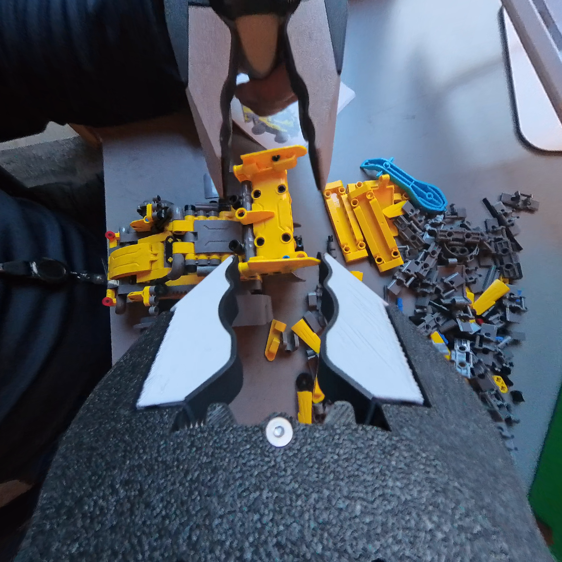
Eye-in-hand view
how far away is point [36, 291] from the camera in this shot
237 millimetres.
How far do you reckon point [36, 291] is from point [210, 329]?
269 millimetres.
Estimate the camera's range to point [228, 192].
215 millimetres.
Can you tell me whether point [107, 118] or point [468, 440] is closer to the camera?
Point [468, 440].
Which is closer: point [501, 294], point [317, 30]?
Point [317, 30].
For the log: distance between point [228, 192] and point [107, 118]?
196 millimetres.
